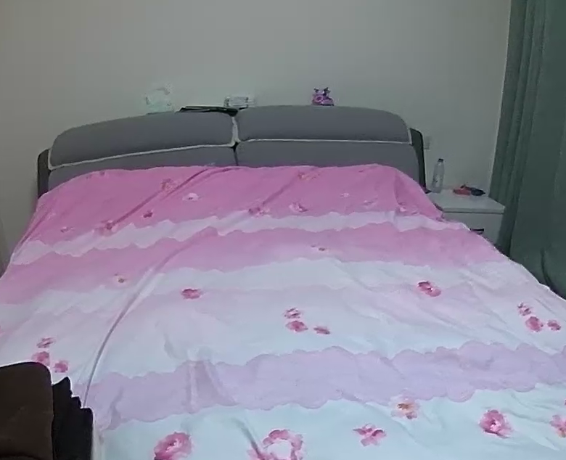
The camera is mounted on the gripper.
- point x=307, y=233 range from camera (cm): 138
- point x=234, y=62 camera range (cm): 224
- nearest to cam (point x=227, y=450|point x=451, y=284): point x=227, y=450
- point x=64, y=277 depth from viewpoint (cm): 117
- point x=451, y=284 to point x=307, y=233 dist (cm): 48
- straight-line distance point x=227, y=450 to point x=440, y=360 (cm): 46
